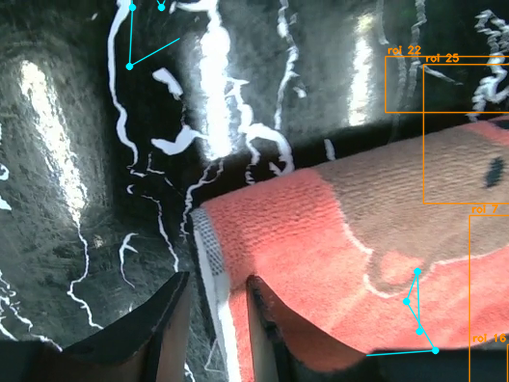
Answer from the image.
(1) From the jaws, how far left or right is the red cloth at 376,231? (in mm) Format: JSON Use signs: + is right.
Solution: {"right_mm": 63}
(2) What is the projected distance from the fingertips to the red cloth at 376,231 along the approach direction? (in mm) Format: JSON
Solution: {"result_mm": 16}
